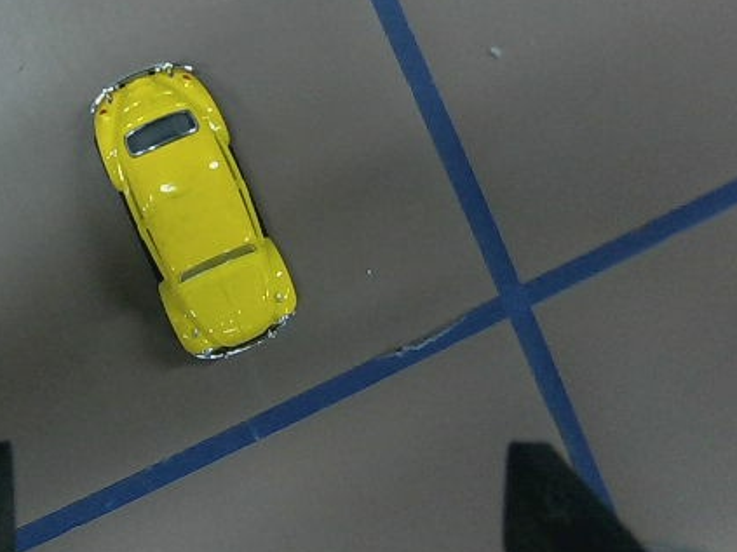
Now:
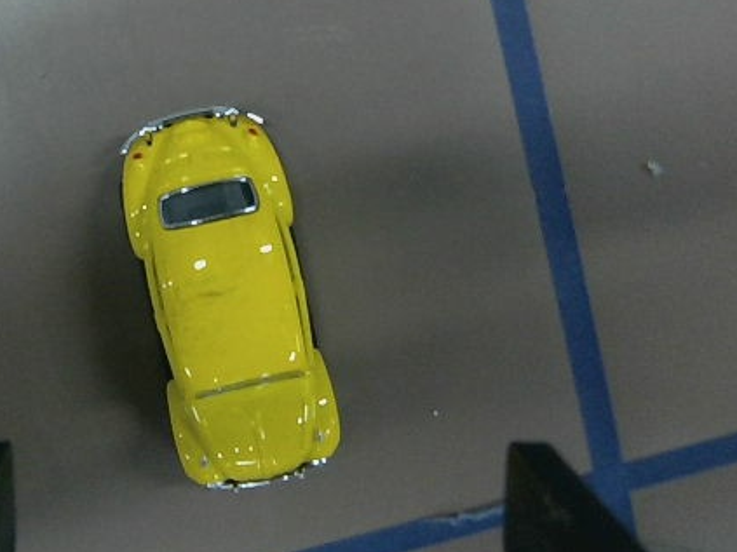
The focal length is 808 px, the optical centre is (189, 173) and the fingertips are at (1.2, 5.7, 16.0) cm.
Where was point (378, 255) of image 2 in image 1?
[302, 158]
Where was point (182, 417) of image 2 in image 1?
[174, 304]
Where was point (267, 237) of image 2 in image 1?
[212, 153]
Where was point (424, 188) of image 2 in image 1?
[327, 101]
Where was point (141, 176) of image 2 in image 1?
[109, 126]
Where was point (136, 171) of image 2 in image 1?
[104, 123]
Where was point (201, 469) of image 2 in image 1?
[196, 341]
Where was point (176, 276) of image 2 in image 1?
[147, 191]
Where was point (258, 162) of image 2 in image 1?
[194, 99]
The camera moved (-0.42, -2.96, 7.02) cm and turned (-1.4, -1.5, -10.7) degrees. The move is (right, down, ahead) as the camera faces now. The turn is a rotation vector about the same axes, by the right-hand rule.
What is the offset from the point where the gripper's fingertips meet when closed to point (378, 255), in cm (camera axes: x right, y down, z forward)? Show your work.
Same point in image 1: (302, 158)
Lens distortion: small
Without the rotation = (302, 158) rotated by (1.4, 1.5, 10.7) degrees = (326, 162)
Parallax in y = 162 - 255 = -93 px
Pixels from centre = 162 - 173 = -11 px
Depth = (focal length * move down - pixels from centre * move ahead) / parallax = (808 * (-2.96) - (-11) * 7.02) / (-93) = (-2391.68 - (-77.22)) / (-93) = -2314.46 / (-93) = 24.9 cm
Right of the camera = (x - centre x) * depth / focal length = (378 - 189) * 24.9 / 808 = 5.8 cm
Down from the camera = (y - centre y) * depth / focal length = (255 - 173) * 24.9 / 808 = 2.5 cm
From the fingertips = (right, down, depth) - fingertips = (5.8, 2.5, 24.9) - (1.2, 5.7, 16.0) = (4.6, -3.2, 8.9) cm
Would closing now pinch that exact spot? no
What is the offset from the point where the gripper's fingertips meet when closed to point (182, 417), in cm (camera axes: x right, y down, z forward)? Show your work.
Same point in image 1: (174, 304)
Lens distortion: small
Without the rotation = (174, 304) rotated by (1.4, 1.5, 10.7) degrees = (173, 281)
Parallax in y = 281 - 417 = -136 px
Pixels from centre = 281 - 173 = 108 px
Depth = (focal length * move down - pixels from centre * move ahead) / parallax = (808 * (-2.96) - 108 * 7.02) / (-136) = (-2391.68 - 758.16) / (-136) = -3149.84 / (-136) = 23.2 cm
Right of the camera = (x - centre x) * depth / focal length = (182 - 189) * 23.2 / 808 = -0.2 cm
Down from the camera = (y - centre y) * depth / focal length = (417 - 173) * 23.2 / 808 = 7.0 cm
From the fingertips = (right, down, depth) - fingertips = (-0.2, 7.0, 23.2) - (1.2, 5.7, 16.0) = (-1.4, 1.3, 7.2) cm
Would closing now pinch that exact spot? no
